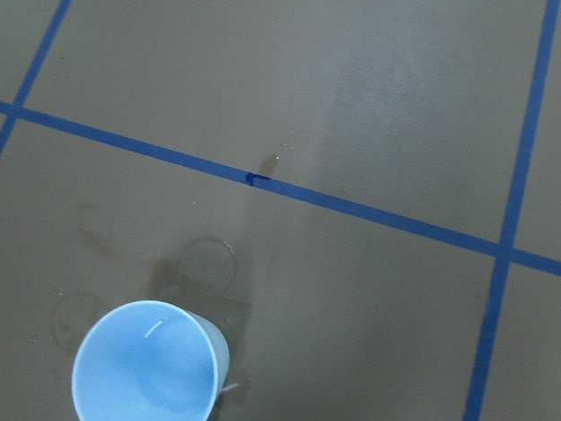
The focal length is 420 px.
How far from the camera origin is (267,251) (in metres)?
0.304

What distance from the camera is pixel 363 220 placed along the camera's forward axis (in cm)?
30.3

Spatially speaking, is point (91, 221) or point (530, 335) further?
point (91, 221)

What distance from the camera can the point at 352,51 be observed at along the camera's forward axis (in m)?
0.340

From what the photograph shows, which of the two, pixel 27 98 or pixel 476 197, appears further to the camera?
pixel 27 98

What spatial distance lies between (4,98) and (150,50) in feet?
0.443

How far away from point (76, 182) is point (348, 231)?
0.718 feet

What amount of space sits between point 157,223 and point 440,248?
208mm

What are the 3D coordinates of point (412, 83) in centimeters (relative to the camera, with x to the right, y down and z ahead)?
(10.4, -10.0, 32.8)

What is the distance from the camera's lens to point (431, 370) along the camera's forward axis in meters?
0.272

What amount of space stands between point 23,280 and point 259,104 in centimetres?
22.7

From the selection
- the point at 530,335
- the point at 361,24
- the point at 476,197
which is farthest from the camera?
the point at 361,24

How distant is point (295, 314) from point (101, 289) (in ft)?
0.474

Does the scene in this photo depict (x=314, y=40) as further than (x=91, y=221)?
Yes

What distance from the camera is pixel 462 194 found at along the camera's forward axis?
301 millimetres

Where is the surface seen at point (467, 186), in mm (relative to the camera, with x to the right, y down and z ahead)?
(136, -18, 302)

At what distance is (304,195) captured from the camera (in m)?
0.312

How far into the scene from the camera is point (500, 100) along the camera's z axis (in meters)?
0.317

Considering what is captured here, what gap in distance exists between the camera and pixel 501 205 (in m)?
0.296

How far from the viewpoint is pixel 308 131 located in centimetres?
32.5

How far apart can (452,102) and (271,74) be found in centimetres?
14.4

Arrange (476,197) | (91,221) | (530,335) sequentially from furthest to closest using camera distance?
(91,221) → (476,197) → (530,335)

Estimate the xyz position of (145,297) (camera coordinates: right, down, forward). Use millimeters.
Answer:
(-98, 63, 303)
